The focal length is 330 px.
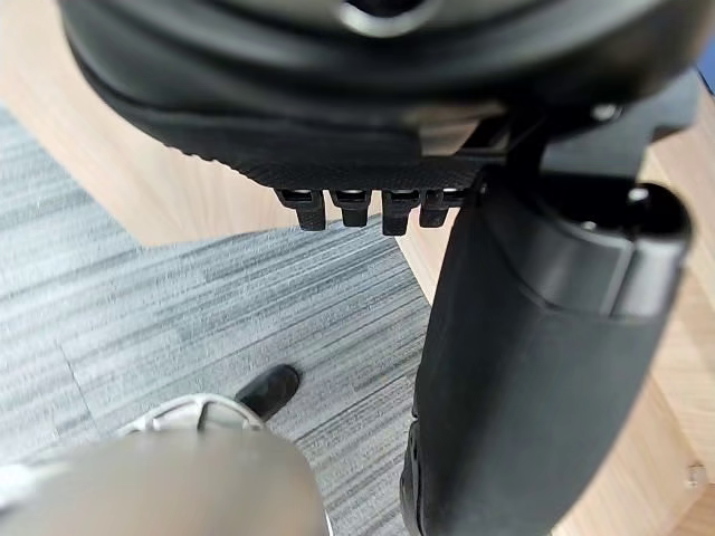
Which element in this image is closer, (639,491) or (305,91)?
(305,91)

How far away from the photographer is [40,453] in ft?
1.560

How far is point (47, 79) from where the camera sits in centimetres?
21.7

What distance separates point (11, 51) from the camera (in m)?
0.190

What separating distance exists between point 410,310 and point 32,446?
2.078 feet

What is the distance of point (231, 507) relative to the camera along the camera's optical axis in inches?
6.09

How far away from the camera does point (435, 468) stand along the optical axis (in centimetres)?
6.9

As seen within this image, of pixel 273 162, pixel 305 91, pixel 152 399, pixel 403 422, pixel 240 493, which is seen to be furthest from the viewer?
pixel 403 422

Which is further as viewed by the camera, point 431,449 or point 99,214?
point 99,214

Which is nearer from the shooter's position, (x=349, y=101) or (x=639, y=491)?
(x=349, y=101)

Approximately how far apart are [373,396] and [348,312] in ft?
0.546

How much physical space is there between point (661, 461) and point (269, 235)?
36.39 inches

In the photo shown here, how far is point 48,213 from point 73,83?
0.452m

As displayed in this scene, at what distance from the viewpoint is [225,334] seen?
579 millimetres

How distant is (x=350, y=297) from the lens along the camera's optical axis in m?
0.655

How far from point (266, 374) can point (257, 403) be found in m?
0.050

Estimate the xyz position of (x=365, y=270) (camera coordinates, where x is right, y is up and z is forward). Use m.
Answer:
(-0.013, 0.029, 0.677)

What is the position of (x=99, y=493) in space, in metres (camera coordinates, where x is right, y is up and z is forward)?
(-0.118, -0.090, 0.143)

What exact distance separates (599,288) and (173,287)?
0.645 metres

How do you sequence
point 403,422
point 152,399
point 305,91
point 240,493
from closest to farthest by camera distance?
point 305,91 < point 240,493 < point 152,399 < point 403,422

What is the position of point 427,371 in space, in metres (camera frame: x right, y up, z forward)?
(0.012, -0.018, 0.071)

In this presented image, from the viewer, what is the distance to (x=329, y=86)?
4.5 cm

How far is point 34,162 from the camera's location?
0.547 metres
